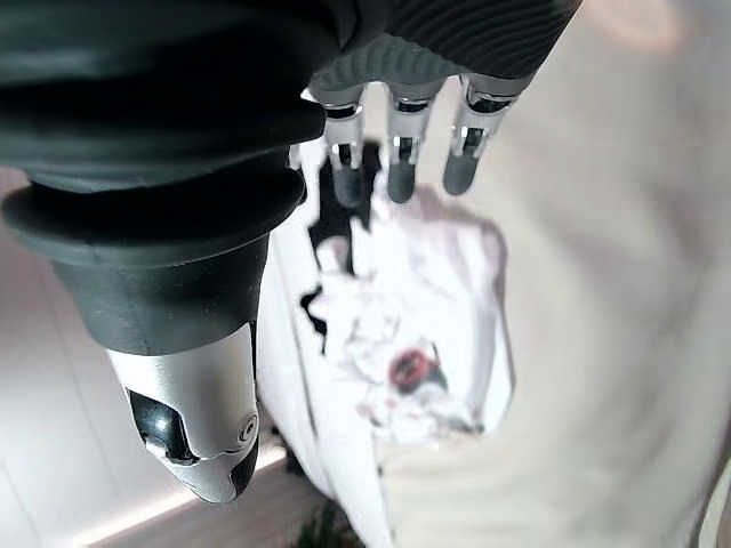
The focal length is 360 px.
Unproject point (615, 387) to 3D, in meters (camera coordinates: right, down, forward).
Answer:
(0.258, 0.095, 0.357)

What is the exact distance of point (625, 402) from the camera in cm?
36.2

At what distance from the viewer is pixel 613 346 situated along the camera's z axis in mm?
344

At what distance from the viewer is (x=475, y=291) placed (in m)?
0.41

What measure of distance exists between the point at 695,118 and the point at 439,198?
21.4 centimetres

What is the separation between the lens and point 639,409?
1.200 feet

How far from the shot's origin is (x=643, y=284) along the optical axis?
32.4 centimetres

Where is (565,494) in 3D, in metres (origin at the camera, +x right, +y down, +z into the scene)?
(0.240, 0.228, 0.408)

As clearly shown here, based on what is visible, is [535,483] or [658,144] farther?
[535,483]

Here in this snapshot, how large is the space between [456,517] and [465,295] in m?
0.33

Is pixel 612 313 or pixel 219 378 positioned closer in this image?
pixel 219 378

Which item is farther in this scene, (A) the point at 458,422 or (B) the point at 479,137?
(A) the point at 458,422

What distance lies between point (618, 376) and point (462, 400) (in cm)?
16.7

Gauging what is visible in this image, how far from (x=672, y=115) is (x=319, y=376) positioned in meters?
0.69

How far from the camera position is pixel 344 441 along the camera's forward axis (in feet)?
2.50

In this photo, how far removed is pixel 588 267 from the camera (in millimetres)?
328

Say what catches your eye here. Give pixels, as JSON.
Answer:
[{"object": "clothes", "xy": [410, 332]}]

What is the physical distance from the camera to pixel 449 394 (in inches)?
18.65
